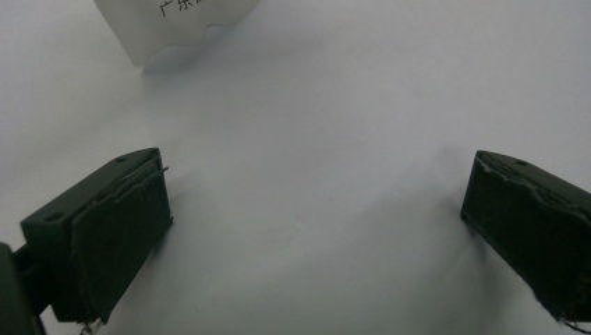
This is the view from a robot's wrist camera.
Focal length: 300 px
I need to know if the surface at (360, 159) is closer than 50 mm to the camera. no
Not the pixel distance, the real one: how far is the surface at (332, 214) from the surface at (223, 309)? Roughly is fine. 50 mm
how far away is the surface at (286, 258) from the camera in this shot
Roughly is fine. 108 mm
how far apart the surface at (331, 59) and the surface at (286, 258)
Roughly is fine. 92 mm
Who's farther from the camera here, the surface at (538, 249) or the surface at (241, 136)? the surface at (241, 136)
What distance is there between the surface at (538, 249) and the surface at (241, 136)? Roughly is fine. 102 mm
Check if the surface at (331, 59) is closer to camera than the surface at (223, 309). no
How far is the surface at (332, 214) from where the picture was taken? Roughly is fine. 114 mm
